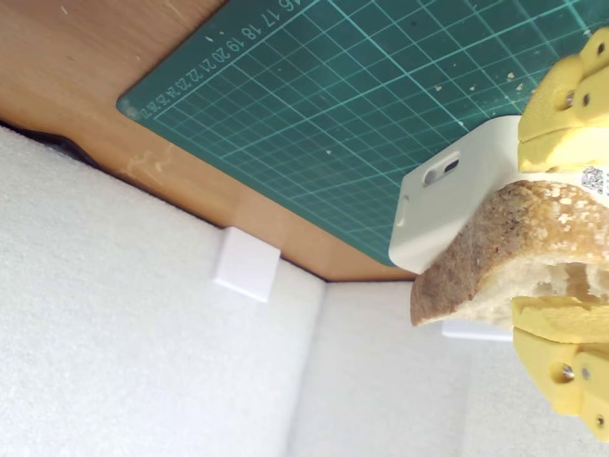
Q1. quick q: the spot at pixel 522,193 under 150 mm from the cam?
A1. Nope.

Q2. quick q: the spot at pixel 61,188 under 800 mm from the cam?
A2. Yep.

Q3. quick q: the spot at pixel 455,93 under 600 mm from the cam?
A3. Yep.

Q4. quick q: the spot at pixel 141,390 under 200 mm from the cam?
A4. Nope.

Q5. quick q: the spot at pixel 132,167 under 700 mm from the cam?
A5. Yep.

